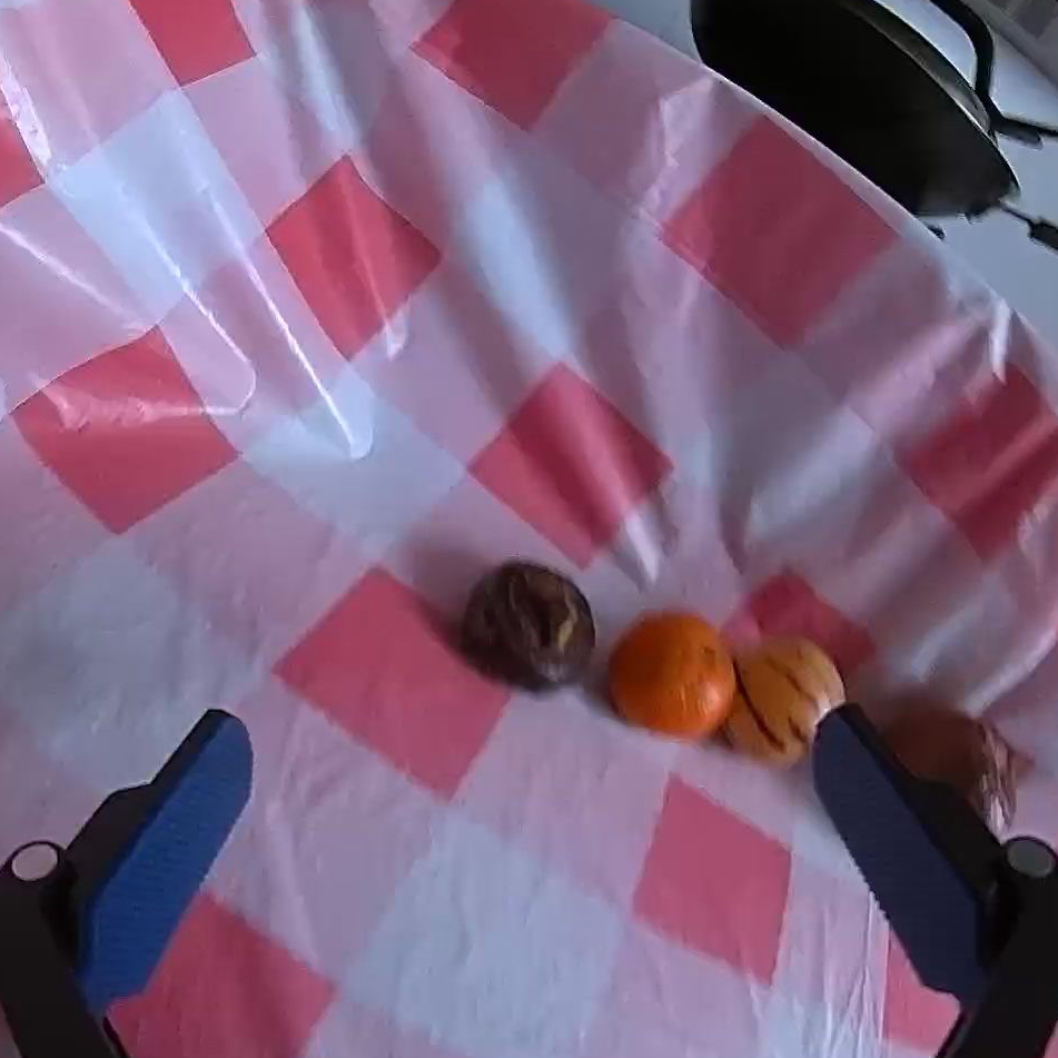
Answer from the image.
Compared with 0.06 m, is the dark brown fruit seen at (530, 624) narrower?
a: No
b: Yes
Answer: b
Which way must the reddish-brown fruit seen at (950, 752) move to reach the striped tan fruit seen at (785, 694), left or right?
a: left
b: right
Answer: a
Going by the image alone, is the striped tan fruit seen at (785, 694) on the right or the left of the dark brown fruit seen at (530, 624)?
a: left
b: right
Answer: b
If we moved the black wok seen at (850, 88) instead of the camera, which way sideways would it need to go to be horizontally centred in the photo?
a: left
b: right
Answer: a
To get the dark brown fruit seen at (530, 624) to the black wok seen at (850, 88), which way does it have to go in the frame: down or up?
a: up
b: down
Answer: a
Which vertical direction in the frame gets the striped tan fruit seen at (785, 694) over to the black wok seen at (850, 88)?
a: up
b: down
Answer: a
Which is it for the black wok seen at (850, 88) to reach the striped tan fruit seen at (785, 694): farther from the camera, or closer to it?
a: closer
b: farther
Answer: a
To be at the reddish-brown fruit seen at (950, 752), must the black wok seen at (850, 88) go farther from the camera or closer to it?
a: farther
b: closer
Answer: b
